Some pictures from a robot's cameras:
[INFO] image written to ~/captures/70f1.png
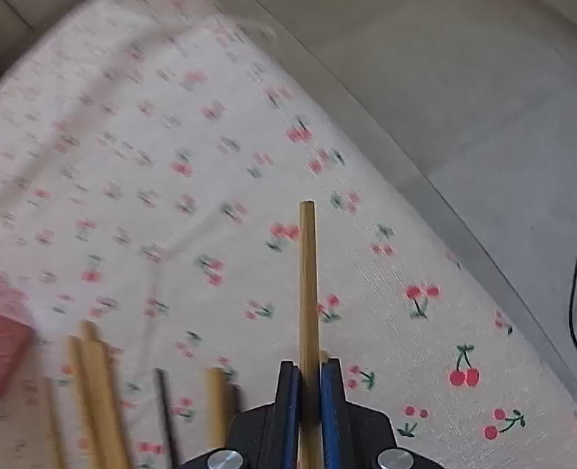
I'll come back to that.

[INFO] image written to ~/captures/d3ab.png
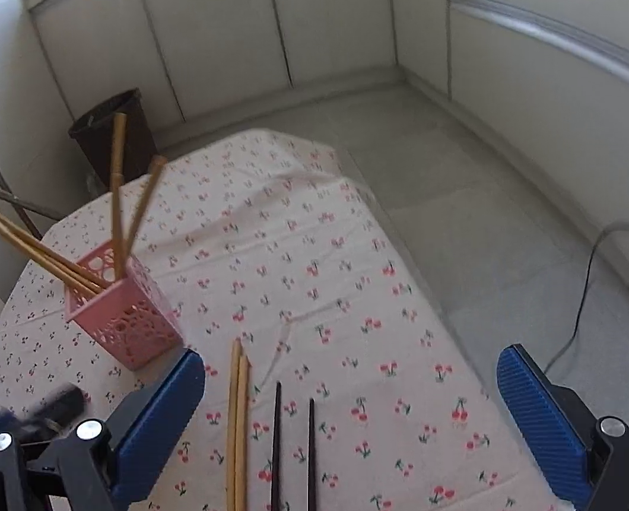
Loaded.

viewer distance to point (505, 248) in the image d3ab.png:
26.1 inches
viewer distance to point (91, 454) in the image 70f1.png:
7.9 inches
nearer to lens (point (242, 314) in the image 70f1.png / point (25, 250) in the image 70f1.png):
Point (242, 314) in the image 70f1.png
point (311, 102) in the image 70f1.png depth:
10.3 inches
